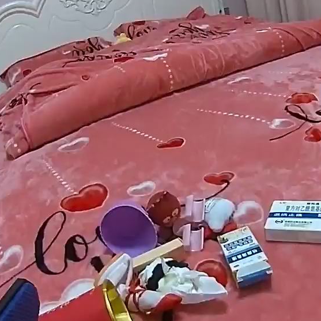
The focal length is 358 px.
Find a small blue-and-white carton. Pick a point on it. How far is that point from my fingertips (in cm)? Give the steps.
Where the fingertips would meet: pixel (182, 282), depth ≈ 12.9 cm
Small blue-and-white carton: pixel (243, 258), depth ≈ 34.4 cm
Forward = object depth - fingertip depth = 34.4 - 12.9 = 21.5 cm
Right of the fingertips ≈ 6.2 cm
Down from the fingertips ≈ 3.7 cm
Total distance = √(forward² + right² + down²) = √(21.5² + 6.2² + 3.7²) = 22.7 cm
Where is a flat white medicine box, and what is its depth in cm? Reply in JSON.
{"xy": [315, 222], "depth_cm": 37.1}
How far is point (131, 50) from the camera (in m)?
1.471
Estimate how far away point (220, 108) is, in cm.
88.8
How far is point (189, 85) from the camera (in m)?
1.156
